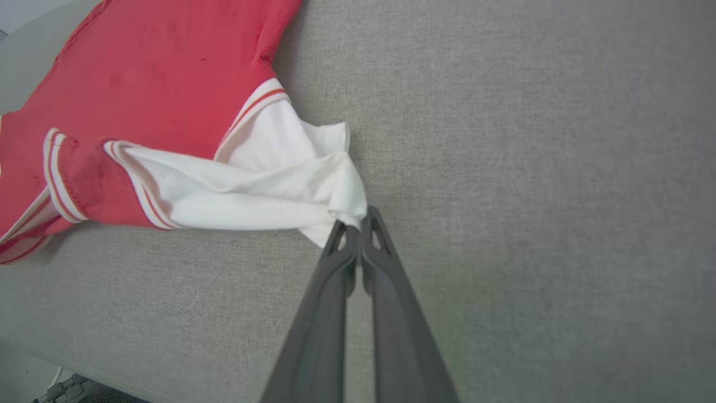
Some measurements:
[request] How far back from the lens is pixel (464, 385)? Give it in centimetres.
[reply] 13.1 cm
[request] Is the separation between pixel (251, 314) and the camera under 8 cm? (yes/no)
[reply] No
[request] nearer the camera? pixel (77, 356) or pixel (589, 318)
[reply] Pixel (589, 318)
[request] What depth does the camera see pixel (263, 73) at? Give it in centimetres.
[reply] 19.3 cm
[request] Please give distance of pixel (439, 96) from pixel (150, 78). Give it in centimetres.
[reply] 24.3 cm
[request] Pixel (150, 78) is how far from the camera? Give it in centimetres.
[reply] 23.0 cm
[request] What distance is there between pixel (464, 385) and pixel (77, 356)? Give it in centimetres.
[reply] 26.2 cm
